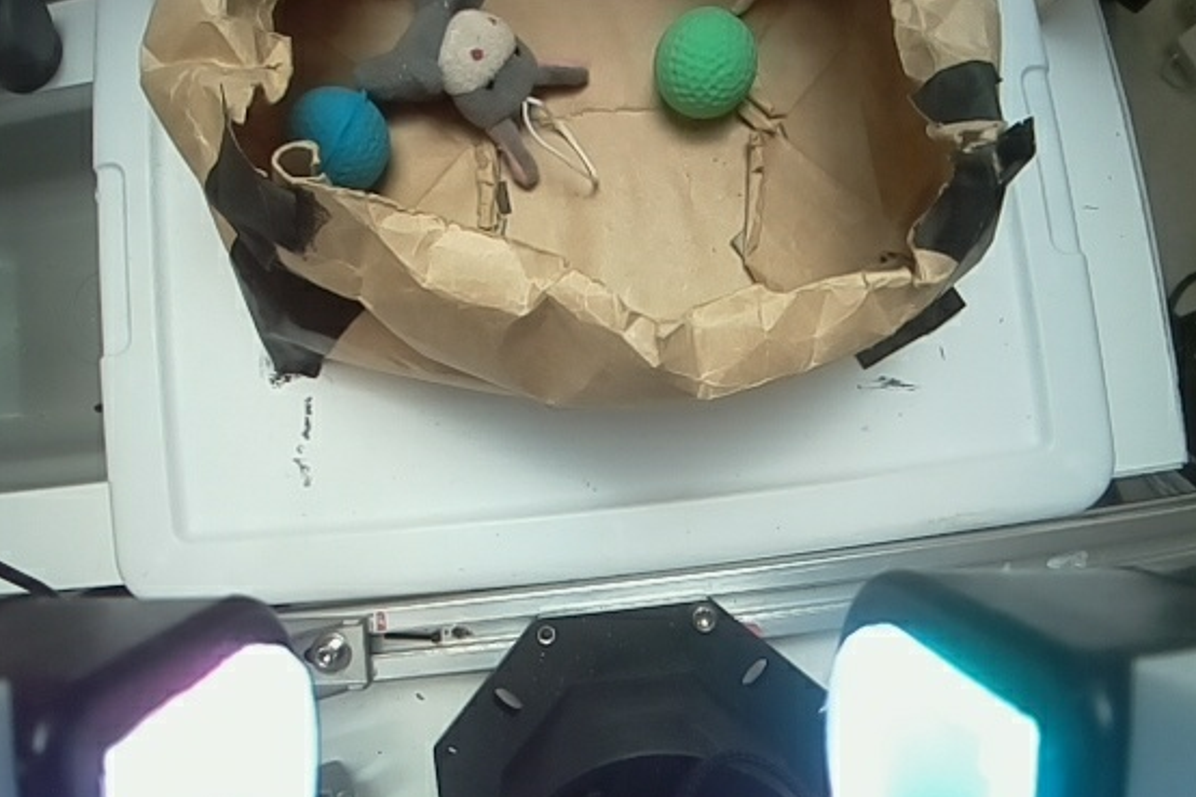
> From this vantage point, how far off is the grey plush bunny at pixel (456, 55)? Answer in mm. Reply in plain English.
The distance between the lens and the grey plush bunny at pixel (456, 55) is 261 mm.
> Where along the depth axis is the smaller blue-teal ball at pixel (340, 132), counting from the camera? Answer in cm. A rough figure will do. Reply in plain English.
The camera sees the smaller blue-teal ball at pixel (340, 132) at a depth of 26 cm.
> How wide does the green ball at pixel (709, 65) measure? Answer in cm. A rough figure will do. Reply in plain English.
The estimated width of the green ball at pixel (709, 65) is 4 cm.
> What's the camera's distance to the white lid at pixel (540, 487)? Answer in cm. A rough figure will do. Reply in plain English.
Measured from the camera, the white lid at pixel (540, 487) is 28 cm away.
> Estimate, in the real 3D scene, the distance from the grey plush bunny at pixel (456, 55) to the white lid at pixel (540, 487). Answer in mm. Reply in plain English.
The actual distance between the grey plush bunny at pixel (456, 55) and the white lid at pixel (540, 487) is close to 166 mm.
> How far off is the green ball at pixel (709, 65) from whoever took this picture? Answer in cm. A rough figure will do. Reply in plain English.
Seen from the camera, the green ball at pixel (709, 65) lies at a depth of 27 cm.
